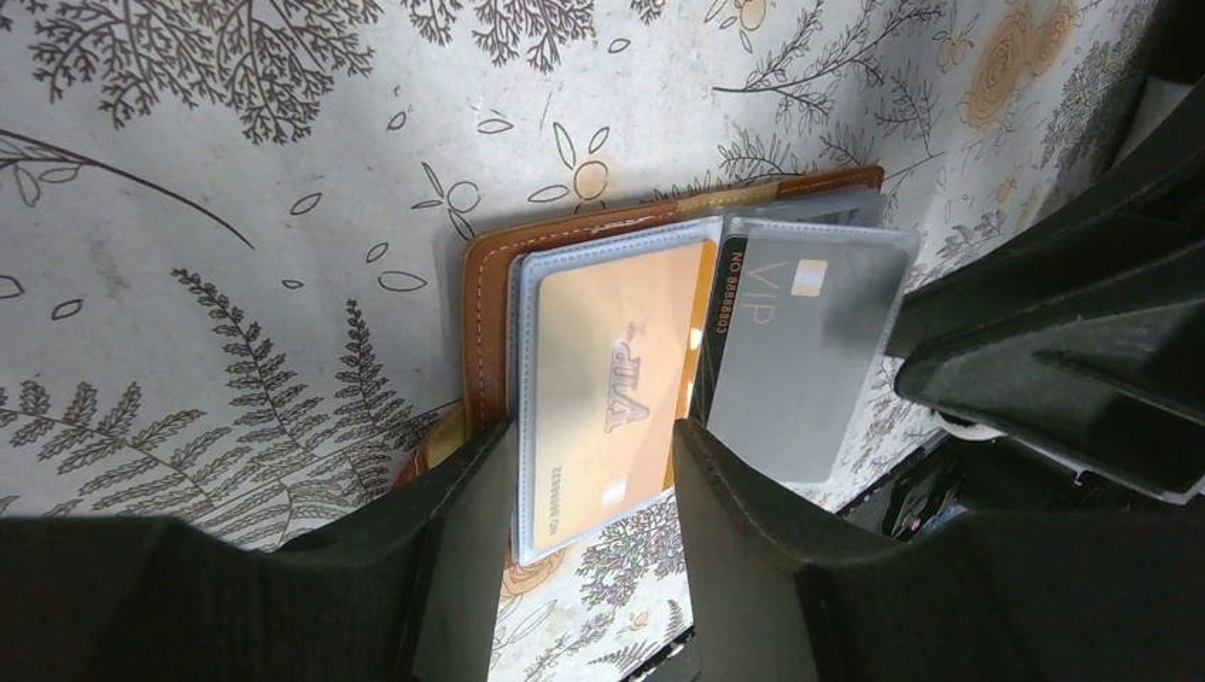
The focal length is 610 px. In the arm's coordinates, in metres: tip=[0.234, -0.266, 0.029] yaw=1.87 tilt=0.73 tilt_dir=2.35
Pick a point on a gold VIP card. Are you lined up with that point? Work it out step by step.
Gold VIP card: at (608, 337)
Where the gripper would land if lowered straight down: (576, 408)
Error right in the picture ≈ 0.010 m
Error up in the picture ≈ 0.018 m
Picture right, in the arm's axes = (cos(yaw), sin(yaw)) = (cos(1.87), sin(1.87)) = (-0.295, 0.956)
Picture up, in the arm's axes = (-sin(yaw), cos(yaw)) = (-0.956, -0.295)
Move = error right * picture right + error up * picture up = 0.010 * (-0.295, 0.956) + 0.018 * (-0.956, -0.295) = (-0.020, 0.004) m
Target = tip + move = (0.234, -0.266) + (-0.020, 0.004) = (0.214, -0.262) m
Length of the move = sqrt((-0.020)^2 + 0.004^2) = 0.02040 m
Lined up (within 0.02 m)? 0.02040 >= 0.02, so no
